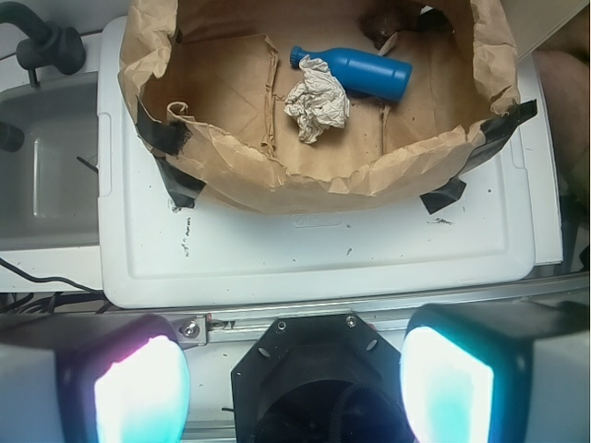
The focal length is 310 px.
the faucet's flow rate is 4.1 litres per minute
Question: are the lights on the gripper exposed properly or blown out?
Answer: they're blown out, with bright white and cyan glare at the bottom of the photo.

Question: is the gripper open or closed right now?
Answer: open, with a wide gap

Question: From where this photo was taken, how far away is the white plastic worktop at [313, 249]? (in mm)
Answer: I'd say 282 millimetres.

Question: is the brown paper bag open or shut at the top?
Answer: it's open

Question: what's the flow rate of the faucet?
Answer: the faucet's flow rate is 4.1 litres per minute.

